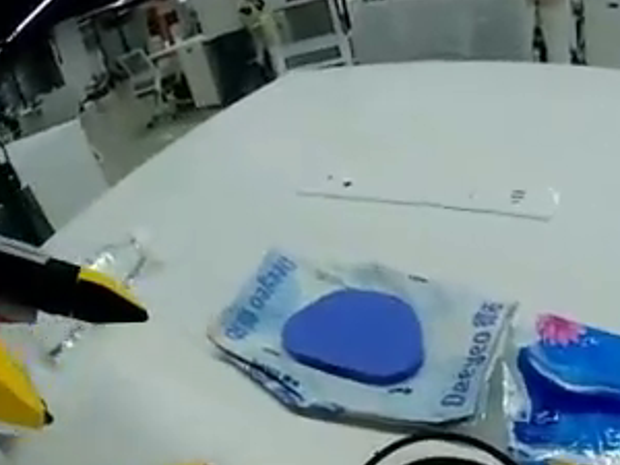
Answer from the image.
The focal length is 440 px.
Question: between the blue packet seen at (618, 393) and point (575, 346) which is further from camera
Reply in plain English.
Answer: Of the blue packet seen at (618, 393) and point (575, 346), the one farther from the camera is point (575, 346).

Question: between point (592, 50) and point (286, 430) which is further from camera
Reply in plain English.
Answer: Of point (592, 50) and point (286, 430), the one farther from the camera is point (592, 50).

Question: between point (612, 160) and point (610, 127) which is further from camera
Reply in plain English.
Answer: Of point (612, 160) and point (610, 127), the one farther from the camera is point (610, 127).

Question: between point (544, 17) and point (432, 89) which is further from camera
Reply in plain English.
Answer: Of point (544, 17) and point (432, 89), the one farther from the camera is point (544, 17).

